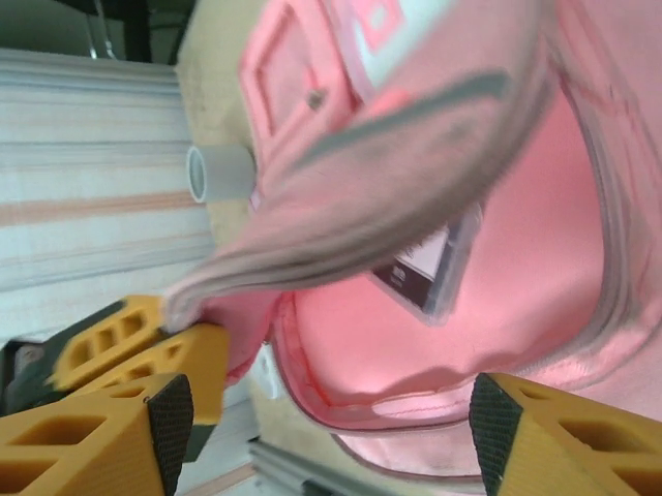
Of the spot at (x=329, y=291) and the spot at (x=249, y=44), which lies nearer to the camera? Answer in a sentence.
The spot at (x=329, y=291) is closer.
Is the spot at (x=204, y=326) or is the spot at (x=167, y=17) the farther one from the camera? Answer in a sentence.
The spot at (x=167, y=17) sits farther back.
Which is at a greater distance from the camera, the spot at (x=203, y=423) or the spot at (x=339, y=361)? Answer in a sentence.
That's the spot at (x=339, y=361).
How far is the spot at (x=118, y=224) from me, looking through this camera? Tell me briefly.
Close to 0.718 m.
Give me the direct distance from the spot at (x=249, y=44) to the spot at (x=203, y=423). Tell me briefly.
About 0.309 m, straight-line.
